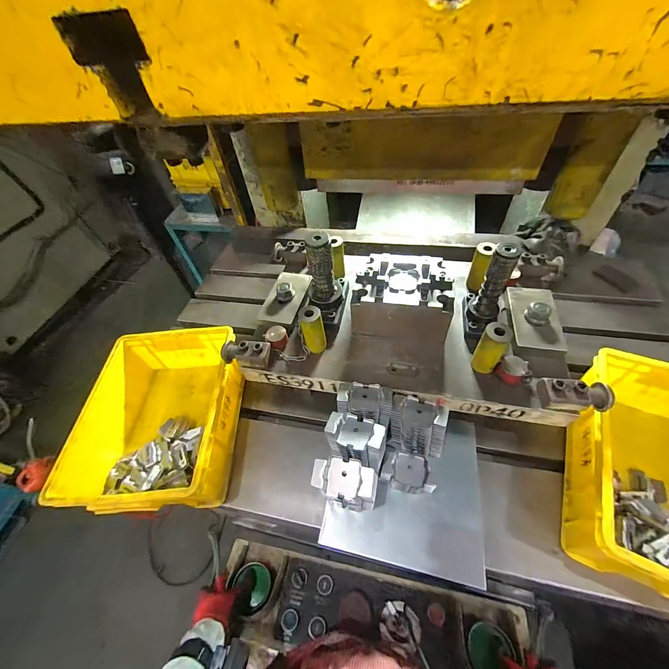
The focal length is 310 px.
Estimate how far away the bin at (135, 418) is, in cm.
62.2
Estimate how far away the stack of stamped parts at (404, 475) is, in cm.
53.9
